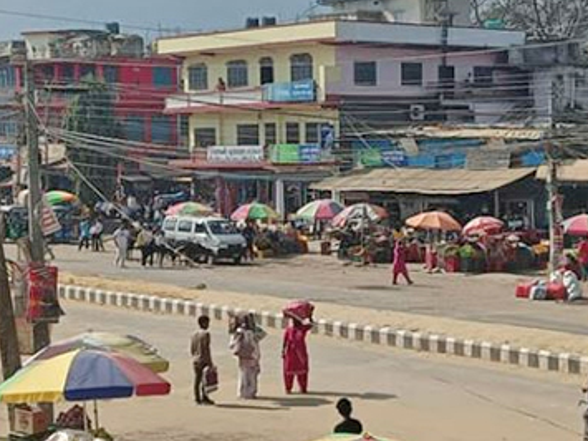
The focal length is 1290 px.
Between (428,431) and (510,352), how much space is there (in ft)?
20.1

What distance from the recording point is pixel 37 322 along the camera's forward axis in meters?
20.2

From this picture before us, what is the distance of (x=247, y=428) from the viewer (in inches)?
715

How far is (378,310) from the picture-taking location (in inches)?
1169

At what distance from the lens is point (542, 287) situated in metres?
31.9

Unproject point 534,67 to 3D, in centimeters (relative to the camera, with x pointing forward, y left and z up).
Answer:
(6135, -1156, 738)

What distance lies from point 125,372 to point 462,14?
200 ft

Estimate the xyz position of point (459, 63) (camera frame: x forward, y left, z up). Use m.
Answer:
(60.48, -7.84, 7.41)

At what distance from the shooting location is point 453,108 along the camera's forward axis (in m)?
59.5

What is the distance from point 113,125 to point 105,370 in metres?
55.0

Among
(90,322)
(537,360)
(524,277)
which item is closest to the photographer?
(537,360)

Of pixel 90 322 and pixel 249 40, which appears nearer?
pixel 90 322

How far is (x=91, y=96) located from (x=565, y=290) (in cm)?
4157

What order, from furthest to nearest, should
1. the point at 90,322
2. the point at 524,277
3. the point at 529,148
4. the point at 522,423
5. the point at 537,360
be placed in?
1. the point at 529,148
2. the point at 524,277
3. the point at 90,322
4. the point at 537,360
5. the point at 522,423

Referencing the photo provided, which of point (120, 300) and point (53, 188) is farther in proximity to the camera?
point (53, 188)

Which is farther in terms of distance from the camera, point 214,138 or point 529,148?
point 214,138

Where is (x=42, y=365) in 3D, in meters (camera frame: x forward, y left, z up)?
(14.14, 2.70, -1.56)

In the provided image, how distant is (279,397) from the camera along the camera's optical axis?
20.5 metres

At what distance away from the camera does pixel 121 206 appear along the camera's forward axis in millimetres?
58706

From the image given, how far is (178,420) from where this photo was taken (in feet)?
61.9

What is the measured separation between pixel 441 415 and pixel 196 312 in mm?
12888

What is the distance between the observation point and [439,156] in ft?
164

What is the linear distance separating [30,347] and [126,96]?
174 ft
